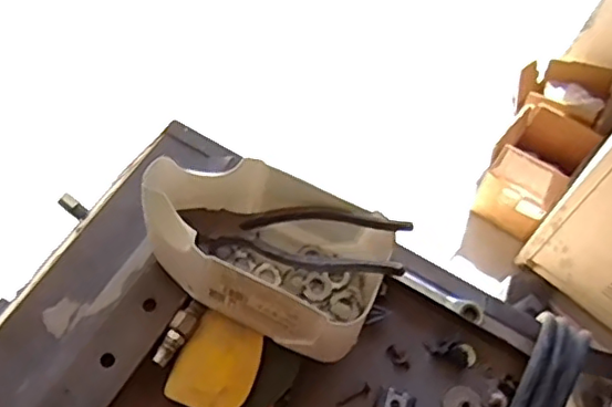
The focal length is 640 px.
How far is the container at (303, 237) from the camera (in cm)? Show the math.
Endpoints: (141, 181), (377, 293)
True size: about 18.9 cm
Size in pixels = sqrt((377 - 141)^2 + (293 - 181)^2) = 261 px
Distance = focal length * true size / size in pixels = 640 * 18.9 / 261 = 46.3 cm
